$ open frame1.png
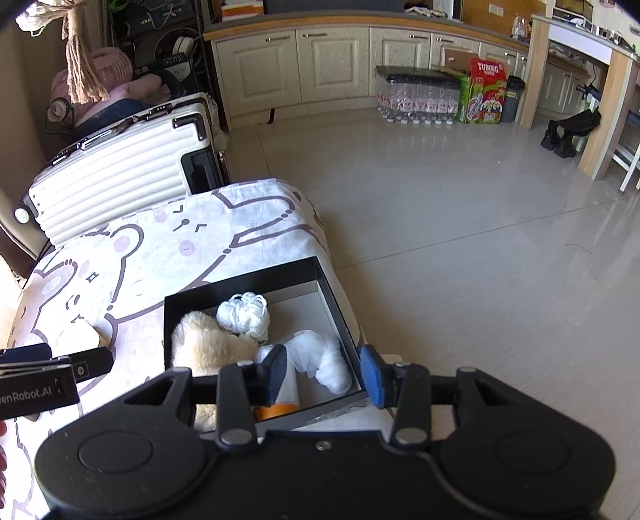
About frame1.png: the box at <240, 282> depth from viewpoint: 34.1 cm.
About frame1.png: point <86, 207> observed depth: 46.5 cm.
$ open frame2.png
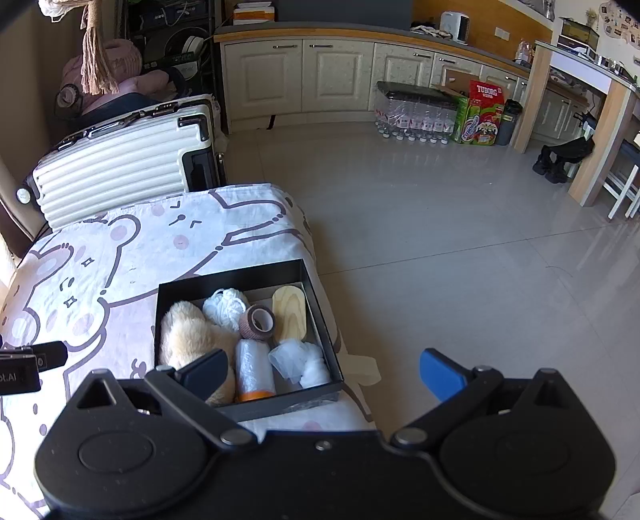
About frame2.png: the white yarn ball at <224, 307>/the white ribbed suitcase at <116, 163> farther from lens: The white ribbed suitcase.
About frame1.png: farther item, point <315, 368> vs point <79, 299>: Point <79, 299>.
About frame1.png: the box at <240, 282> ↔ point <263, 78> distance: 118.3 cm.
